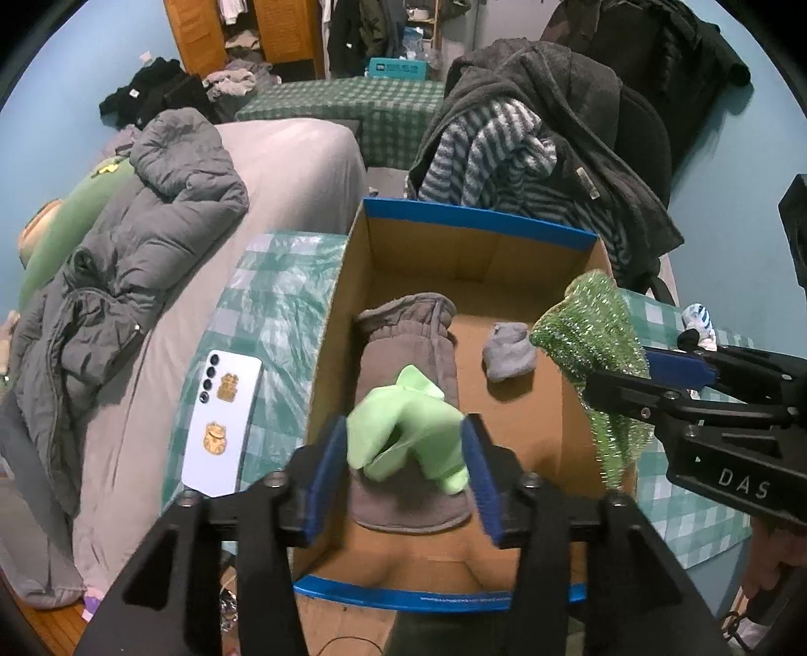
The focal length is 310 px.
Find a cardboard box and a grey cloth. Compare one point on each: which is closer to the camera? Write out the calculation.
Cardboard box: pixel (503, 267), depth ≈ 30.7 cm
Grey cloth: pixel (508, 353), depth ≈ 26.6 cm
Comparison: 26.6 < 30.7
Closer: grey cloth
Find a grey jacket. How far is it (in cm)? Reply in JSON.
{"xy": [161, 240], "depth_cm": 54.7}
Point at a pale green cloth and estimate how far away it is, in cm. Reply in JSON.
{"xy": [410, 408], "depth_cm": 20.2}
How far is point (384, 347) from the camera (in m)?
0.25
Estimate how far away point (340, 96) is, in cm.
114.9
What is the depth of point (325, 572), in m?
0.17
